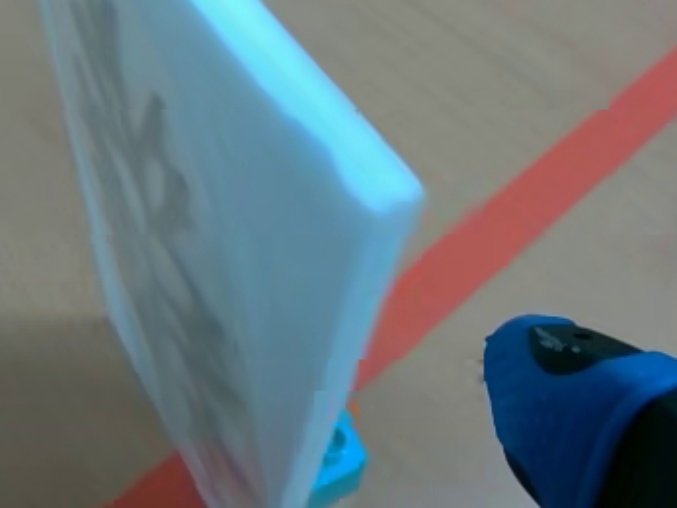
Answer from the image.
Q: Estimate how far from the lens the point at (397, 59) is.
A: 29.8 cm
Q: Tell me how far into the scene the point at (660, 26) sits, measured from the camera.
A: 31.9 cm
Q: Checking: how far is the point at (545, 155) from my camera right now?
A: 27.4 cm
